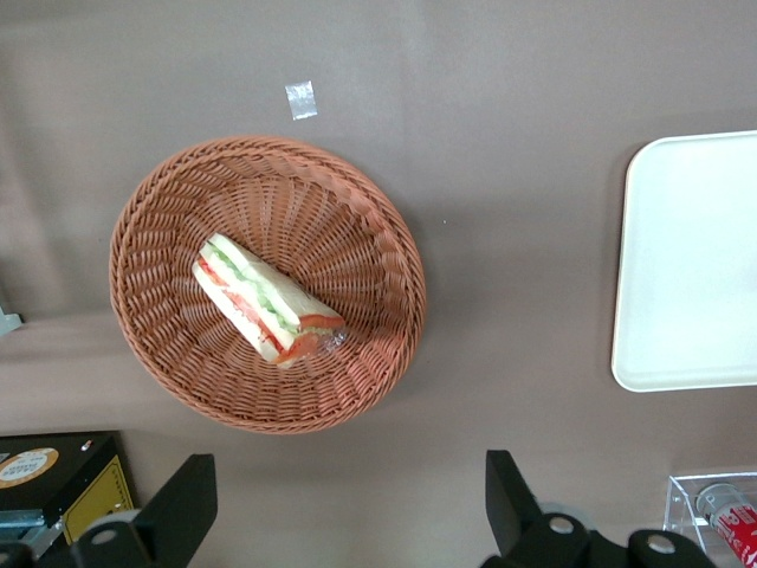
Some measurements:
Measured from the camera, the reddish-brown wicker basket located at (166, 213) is 0.431 metres away.
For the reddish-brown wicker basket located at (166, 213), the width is 0.295 metres.
